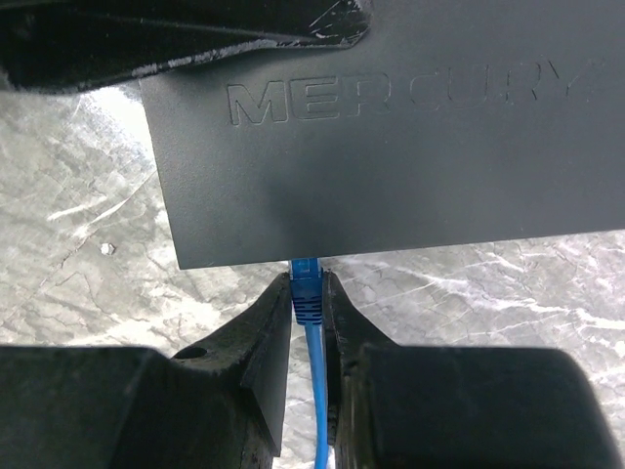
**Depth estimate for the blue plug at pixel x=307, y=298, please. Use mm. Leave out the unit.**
144

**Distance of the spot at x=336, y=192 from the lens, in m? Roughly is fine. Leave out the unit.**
0.12

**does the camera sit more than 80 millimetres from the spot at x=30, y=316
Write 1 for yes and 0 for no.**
1

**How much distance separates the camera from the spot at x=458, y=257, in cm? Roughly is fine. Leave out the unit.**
16

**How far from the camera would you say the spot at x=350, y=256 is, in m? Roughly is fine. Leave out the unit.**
0.16

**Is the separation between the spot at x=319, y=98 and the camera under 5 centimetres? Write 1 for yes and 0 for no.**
0

